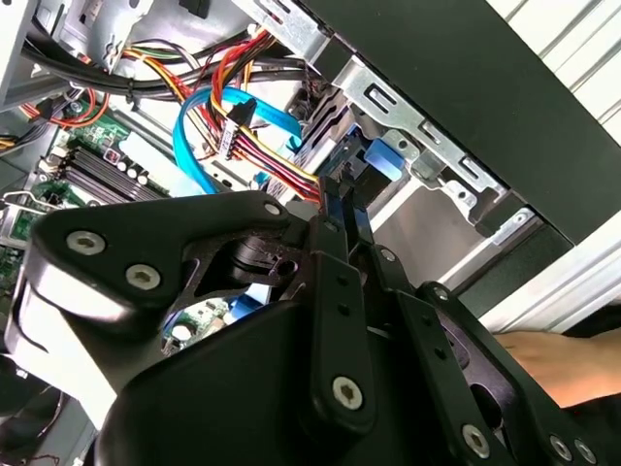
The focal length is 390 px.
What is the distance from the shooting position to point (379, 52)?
0.415 feet

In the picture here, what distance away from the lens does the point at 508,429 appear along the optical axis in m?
0.088

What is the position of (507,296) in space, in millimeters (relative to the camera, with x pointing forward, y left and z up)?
(176, -92, -30)

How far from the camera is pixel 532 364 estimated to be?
15.12 inches

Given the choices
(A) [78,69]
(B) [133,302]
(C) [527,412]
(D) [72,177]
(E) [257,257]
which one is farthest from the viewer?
(D) [72,177]

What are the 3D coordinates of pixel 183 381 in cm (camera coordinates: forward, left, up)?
(6.1, 2.0, -2.4)

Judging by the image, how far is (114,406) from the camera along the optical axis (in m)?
0.055

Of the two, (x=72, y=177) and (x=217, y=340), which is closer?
(x=217, y=340)

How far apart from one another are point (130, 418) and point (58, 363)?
0.030m

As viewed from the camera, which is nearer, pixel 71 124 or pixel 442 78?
pixel 442 78

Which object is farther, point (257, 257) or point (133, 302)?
point (257, 257)

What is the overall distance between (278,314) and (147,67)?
0.249m

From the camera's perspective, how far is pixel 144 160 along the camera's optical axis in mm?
307

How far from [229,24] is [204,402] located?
281mm

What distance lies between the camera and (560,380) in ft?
1.206

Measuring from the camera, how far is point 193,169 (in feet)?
0.436

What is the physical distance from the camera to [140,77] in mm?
270

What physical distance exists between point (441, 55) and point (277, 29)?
5.5 cm

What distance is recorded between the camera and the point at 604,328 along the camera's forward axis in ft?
1.371

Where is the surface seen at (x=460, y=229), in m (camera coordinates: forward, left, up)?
(0.211, -0.083, 0.001)

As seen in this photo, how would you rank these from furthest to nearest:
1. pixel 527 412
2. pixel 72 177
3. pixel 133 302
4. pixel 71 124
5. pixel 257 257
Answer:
pixel 72 177 > pixel 71 124 > pixel 257 257 > pixel 527 412 > pixel 133 302

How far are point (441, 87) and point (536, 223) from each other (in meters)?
0.074

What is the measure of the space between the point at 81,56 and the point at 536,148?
10.44 inches
